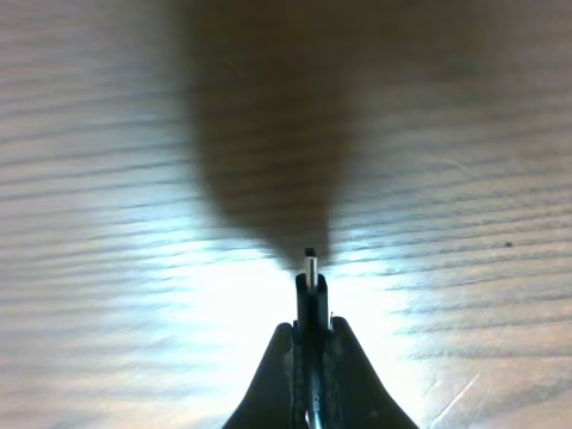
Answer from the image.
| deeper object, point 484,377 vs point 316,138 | Point 484,377. |
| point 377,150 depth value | 3.7 inches. |
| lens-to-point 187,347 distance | 4.7 inches. |
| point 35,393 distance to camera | 5.1 inches. |
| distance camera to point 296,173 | 3.8 inches. |
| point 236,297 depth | 4.4 inches. |
